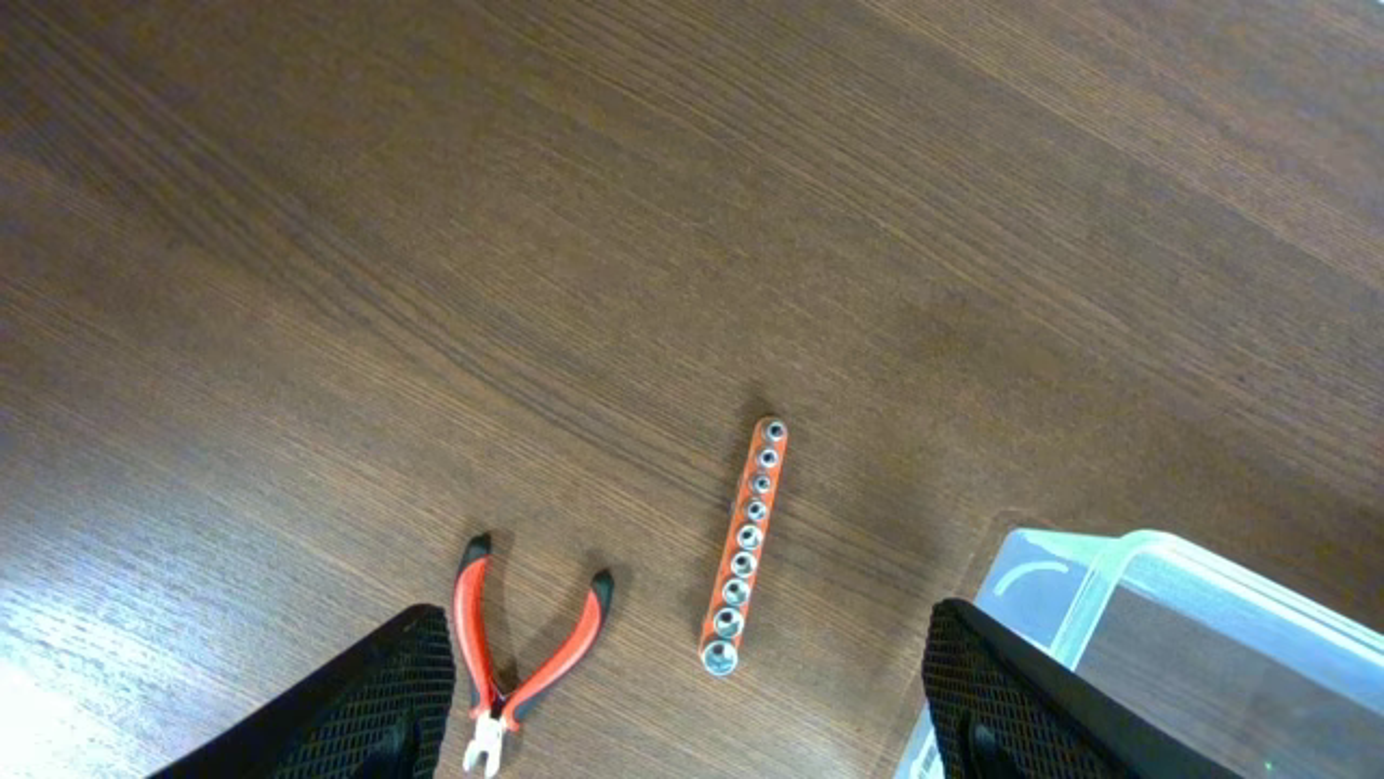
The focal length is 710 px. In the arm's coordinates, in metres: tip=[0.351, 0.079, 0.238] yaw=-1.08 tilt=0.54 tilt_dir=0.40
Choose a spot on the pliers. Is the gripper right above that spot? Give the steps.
Pliers: at (498, 710)
Spot straight below the gripper: (662, 503)
Gap right in the picture ≈ -0.075 m
Gap up in the picture ≈ -0.095 m
Picture right, in the arm's axes = (cos(yaw), sin(yaw)) = (cos(-1.08), sin(-1.08)) = (0.471, -0.882)
Picture up, in the arm's axes = (-sin(yaw), cos(yaw)) = (0.882, 0.471)
Move = gap right · picture right + gap up · picture up = -0.075 · (0.471, -0.882) + (-0.095) · (0.882, 0.471) = (-0.119, 0.021) m
New position = tip + move = (0.351, 0.079) + (-0.119, 0.021) = (0.232, 0.100) m
Length of the move = √((-0.119)² + 0.021²) = 0.121 m
Lined up (within 0.02 m)? 0.121 ≥ 0.02, so no
